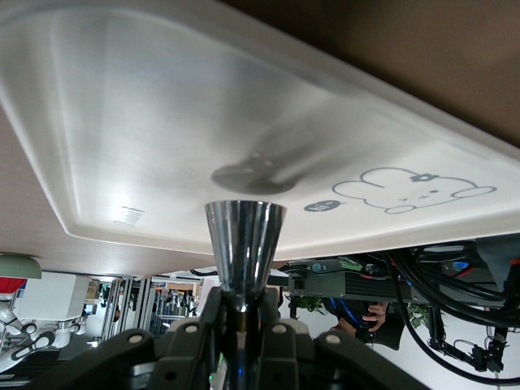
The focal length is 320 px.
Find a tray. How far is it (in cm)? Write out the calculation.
Position in the image: (123, 123)
Edges: (14, 130), (478, 130)
Size in pixels = 478 - 14 = 464 px
True size ≈ 15.1 cm
Depth = focal length · true size / size in pixels = 320 · 15.1 / 464 = 10.4 cm
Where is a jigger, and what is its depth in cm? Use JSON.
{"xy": [244, 243], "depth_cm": 13.6}
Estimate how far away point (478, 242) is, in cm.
25.7
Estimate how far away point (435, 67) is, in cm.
7.4
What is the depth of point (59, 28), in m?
0.067
